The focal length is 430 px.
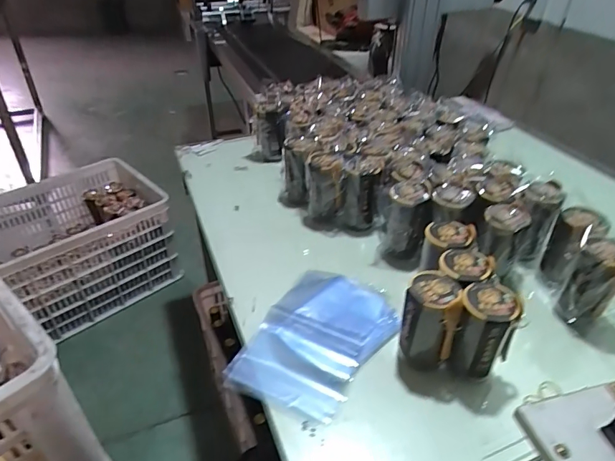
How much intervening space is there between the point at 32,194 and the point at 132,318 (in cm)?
55.8

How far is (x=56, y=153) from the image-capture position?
8.035ft

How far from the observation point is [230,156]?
106.8cm

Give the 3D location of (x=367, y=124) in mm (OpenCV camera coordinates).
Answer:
(130, -231, 941)

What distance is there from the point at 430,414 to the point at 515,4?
1451 millimetres

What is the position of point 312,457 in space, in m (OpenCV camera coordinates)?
(0.007, 0.275, 0.525)

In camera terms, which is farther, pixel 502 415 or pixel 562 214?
pixel 562 214

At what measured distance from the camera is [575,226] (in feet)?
2.137

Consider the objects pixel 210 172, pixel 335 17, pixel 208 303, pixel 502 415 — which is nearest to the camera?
pixel 502 415

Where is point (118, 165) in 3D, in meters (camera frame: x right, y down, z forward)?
(-0.680, -0.233, 1.558)

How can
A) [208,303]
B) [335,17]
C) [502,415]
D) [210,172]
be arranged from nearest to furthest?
1. [502,415]
2. [210,172]
3. [208,303]
4. [335,17]

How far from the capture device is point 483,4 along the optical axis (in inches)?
57.97

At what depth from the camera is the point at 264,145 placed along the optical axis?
106.7 centimetres

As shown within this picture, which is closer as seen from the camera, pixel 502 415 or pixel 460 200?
pixel 502 415

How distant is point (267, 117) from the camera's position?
3.262ft

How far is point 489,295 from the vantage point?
0.546 m

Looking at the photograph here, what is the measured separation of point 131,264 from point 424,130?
3.319 ft

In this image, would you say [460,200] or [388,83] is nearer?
[460,200]

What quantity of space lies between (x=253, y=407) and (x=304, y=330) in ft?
1.255

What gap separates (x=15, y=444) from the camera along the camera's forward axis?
510mm

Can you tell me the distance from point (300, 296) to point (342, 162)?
0.266 meters

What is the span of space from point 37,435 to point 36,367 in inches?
4.20

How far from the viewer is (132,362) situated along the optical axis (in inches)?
51.04
